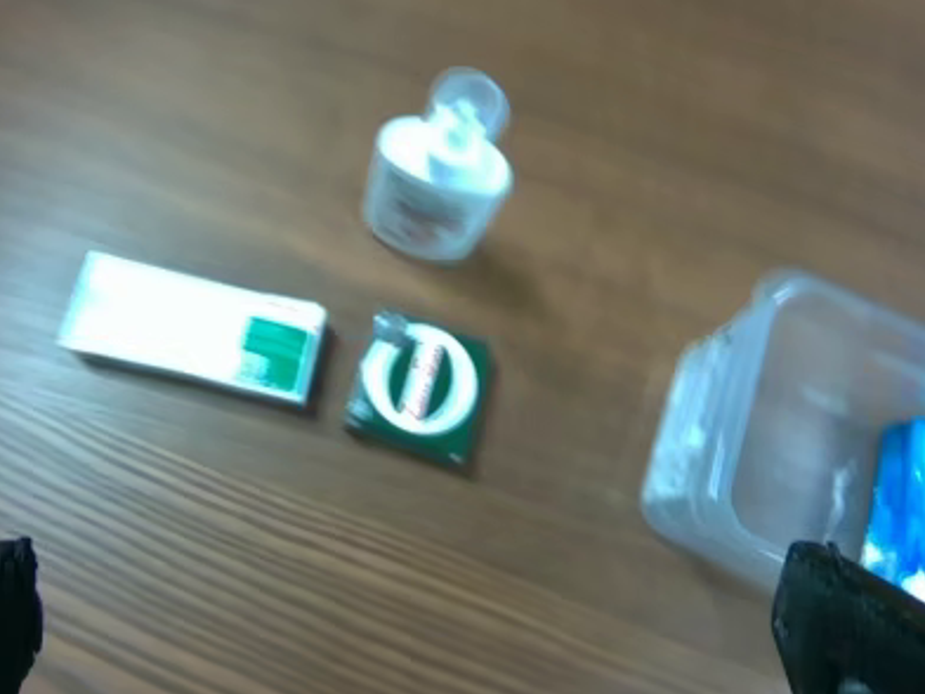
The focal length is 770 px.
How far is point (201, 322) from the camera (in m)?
0.380
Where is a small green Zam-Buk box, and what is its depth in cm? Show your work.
Location: (428, 367)
Endpoints: (360, 370), (481, 409)
Apparent span = √((481 − 360)² + (409 − 370)²) = 127 px
Real span ≈ 6.5 cm
Distance from the camera = focal length × real span / apparent span = 770 × 6.5 / 127 = 39.4 cm
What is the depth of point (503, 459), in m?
0.410
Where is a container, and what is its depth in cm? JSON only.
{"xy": [822, 369], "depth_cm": 45.3}
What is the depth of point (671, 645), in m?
0.393
